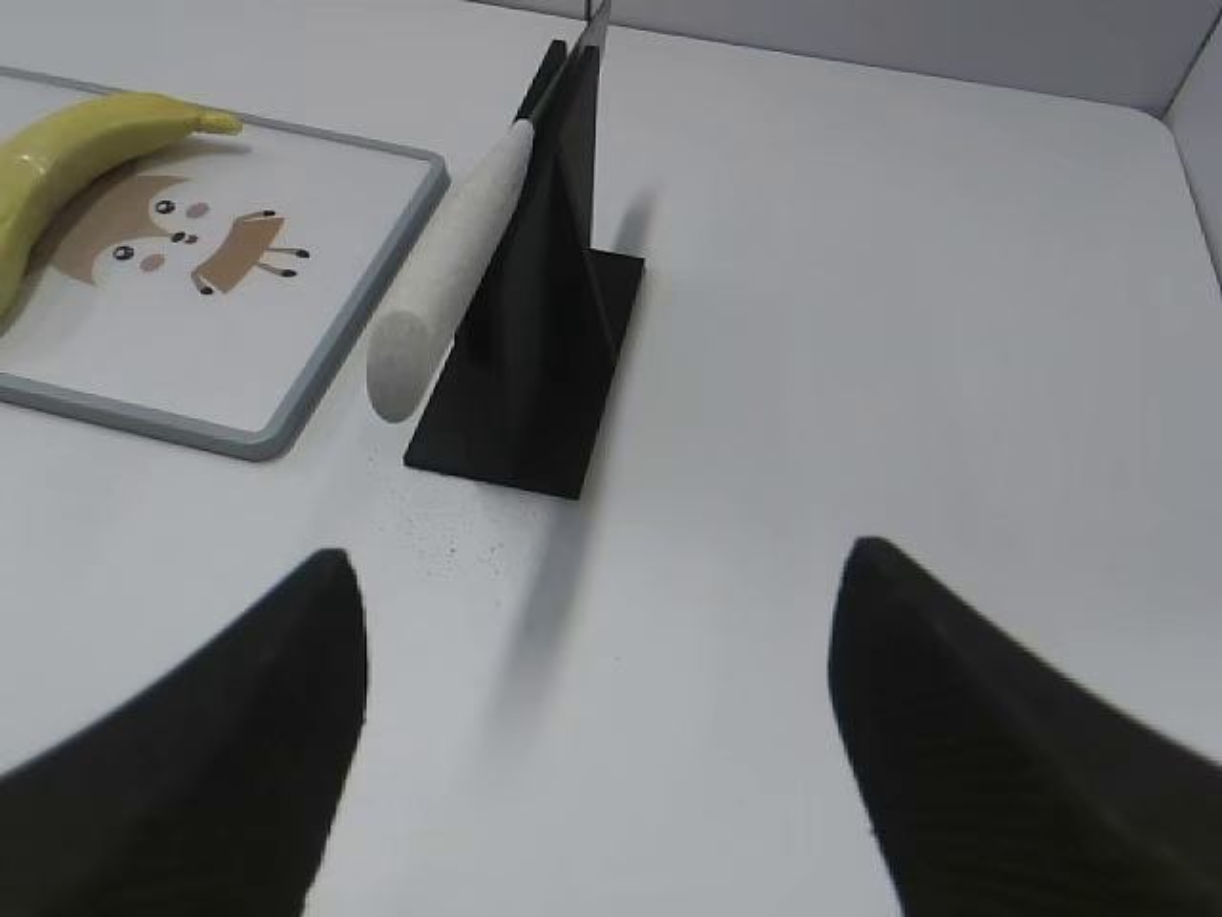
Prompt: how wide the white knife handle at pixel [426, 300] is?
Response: 2cm

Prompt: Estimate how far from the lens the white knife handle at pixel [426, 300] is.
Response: 26cm

